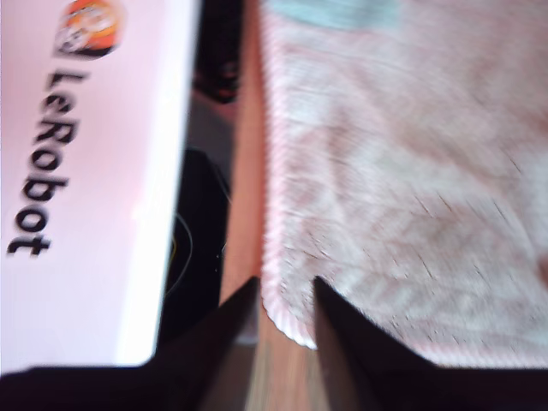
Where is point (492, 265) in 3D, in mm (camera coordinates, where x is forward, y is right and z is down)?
(243, 133, 36)

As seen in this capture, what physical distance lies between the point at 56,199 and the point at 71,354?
0.271 feet

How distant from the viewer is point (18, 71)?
230 mm

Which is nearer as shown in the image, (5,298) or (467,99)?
(5,298)

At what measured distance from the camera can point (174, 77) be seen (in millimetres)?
247

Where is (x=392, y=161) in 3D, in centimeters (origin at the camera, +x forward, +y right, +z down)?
(25.2, 7.3, -3.0)

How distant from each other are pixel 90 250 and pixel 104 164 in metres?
0.050

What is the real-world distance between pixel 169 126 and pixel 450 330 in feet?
0.679

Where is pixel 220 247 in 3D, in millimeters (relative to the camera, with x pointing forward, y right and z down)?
(227, -35, 23)

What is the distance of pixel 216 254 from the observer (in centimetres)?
22.5

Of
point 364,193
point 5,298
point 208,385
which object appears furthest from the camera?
point 364,193

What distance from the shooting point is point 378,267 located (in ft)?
0.758

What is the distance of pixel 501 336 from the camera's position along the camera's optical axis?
0.759ft

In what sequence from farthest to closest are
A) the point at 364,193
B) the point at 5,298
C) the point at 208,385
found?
the point at 364,193 → the point at 5,298 → the point at 208,385

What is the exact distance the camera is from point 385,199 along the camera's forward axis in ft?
0.799

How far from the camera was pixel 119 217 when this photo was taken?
0.218 metres

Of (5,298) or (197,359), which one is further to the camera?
(5,298)

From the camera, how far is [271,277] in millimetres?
220

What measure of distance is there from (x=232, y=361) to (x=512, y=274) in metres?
0.218

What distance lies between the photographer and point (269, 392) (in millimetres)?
205

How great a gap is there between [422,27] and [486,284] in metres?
0.188

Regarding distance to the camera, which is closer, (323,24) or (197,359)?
(197,359)

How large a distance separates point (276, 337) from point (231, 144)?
0.393 feet
